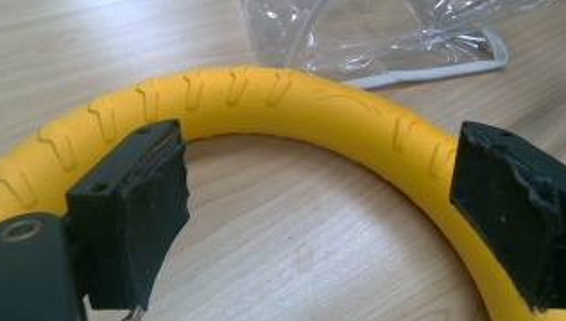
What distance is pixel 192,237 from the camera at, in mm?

The depth is 204 mm.

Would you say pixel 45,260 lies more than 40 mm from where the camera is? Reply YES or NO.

YES

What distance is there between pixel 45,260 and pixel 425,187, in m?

0.189 m

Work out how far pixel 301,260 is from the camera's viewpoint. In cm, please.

I'd estimate 20.1 cm.

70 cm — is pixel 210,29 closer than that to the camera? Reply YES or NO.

YES

